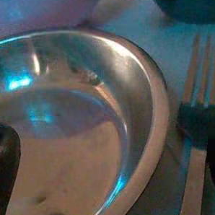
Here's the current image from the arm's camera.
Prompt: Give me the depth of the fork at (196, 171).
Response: About 105 millimetres.

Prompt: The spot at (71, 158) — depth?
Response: About 132 millimetres.

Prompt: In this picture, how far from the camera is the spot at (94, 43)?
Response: About 148 millimetres.

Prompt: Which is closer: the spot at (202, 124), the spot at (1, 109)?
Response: The spot at (202, 124).

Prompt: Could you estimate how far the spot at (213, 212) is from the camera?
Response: About 93 millimetres.

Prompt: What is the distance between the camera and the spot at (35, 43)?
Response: About 165 millimetres.

